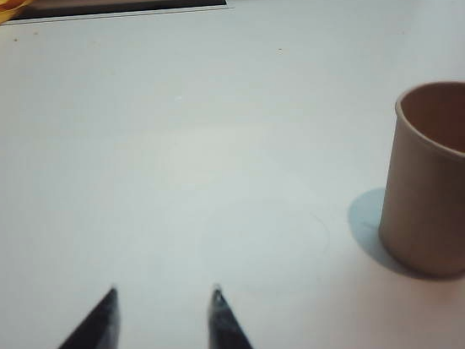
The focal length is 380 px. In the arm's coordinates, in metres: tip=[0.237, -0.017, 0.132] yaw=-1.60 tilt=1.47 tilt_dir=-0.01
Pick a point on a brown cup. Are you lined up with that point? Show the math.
Brown cup: pixel (427, 179)
Going straight down, the gripper lands: below the picture
Offset right in the picture ~ 0.114 m
Offset up in the picture ~ 0.092 m
Picture right, in the arm's axes = (cos(yaw), sin(yaw)) = (cos(-1.60), sin(-1.60)) = (-0.029, -1.000)
Picture up, in the arm's axes = (-sin(yaw), cos(yaw)) = (1.000, -0.029)
Move = offset right * picture right + offset up * picture up = 0.114 * (-0.029, -1.000) + 0.092 * (1.000, -0.029) = (0.089, -0.117) m
New position = tip + move = (0.237, -0.017) + (0.089, -0.117) = (0.326, -0.134) m
Distance to move = sqrt(0.089**2 + (-0.117)**2) = 0.147 m
Lined up (within 0.02 m)? 0.147 >= 0.02, so no
